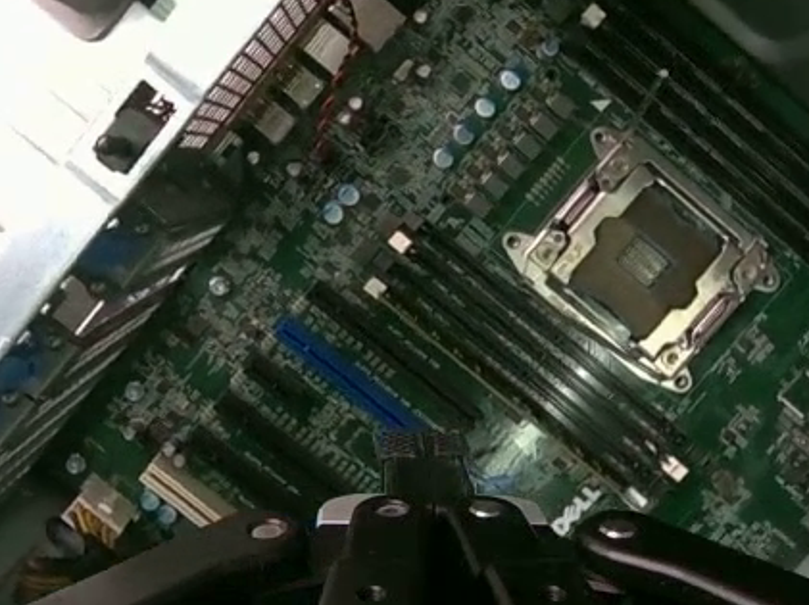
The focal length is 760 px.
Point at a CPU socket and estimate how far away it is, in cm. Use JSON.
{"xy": [638, 256], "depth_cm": 31.7}
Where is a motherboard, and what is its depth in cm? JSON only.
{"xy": [544, 227], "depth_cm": 31.4}
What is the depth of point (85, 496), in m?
0.31
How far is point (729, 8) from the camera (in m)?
0.30
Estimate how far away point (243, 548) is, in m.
0.10
